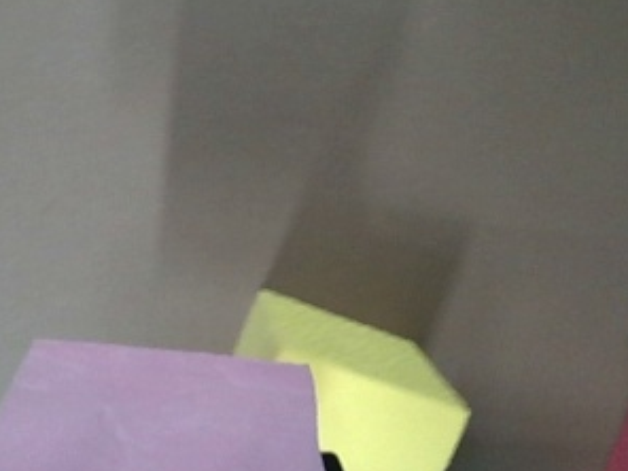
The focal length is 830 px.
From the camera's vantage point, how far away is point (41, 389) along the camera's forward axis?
15.0 cm

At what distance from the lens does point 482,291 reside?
30.1 centimetres

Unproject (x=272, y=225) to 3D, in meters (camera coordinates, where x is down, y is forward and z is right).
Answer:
(-0.003, 0.283, -0.015)

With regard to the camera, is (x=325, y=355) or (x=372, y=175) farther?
(x=372, y=175)

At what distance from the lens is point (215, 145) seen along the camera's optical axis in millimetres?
274

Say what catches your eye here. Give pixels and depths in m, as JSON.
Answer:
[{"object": "yellow cube", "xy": [359, 408], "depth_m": 0.235}]

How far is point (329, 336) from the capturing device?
0.265 meters

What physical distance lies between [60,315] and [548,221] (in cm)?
17.3

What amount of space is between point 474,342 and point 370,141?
3.26 inches

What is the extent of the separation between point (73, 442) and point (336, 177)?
0.165 m

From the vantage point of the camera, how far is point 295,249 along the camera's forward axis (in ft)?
0.939

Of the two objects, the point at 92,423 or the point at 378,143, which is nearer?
the point at 92,423

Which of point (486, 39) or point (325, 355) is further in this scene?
point (486, 39)

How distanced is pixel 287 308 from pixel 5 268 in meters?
0.097

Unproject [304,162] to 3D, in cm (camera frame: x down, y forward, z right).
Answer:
(-2.5, 28.0, -0.4)

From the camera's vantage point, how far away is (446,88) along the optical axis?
0.929 ft

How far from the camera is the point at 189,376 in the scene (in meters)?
0.164

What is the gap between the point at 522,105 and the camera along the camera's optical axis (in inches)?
11.37
